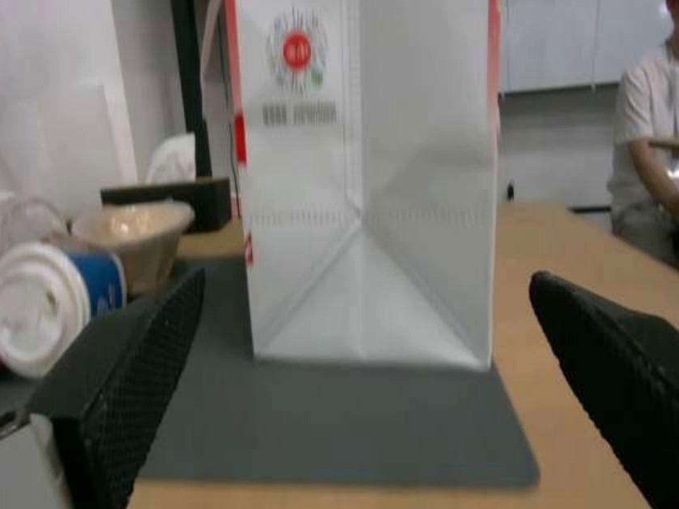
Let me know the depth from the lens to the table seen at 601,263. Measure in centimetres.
43.6 cm
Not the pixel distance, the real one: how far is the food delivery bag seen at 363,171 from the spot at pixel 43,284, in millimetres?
275 mm
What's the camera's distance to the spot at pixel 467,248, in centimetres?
27.9 cm
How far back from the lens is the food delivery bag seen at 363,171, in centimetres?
29.2 cm
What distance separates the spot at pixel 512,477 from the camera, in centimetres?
20.1 cm
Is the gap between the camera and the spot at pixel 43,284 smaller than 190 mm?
no
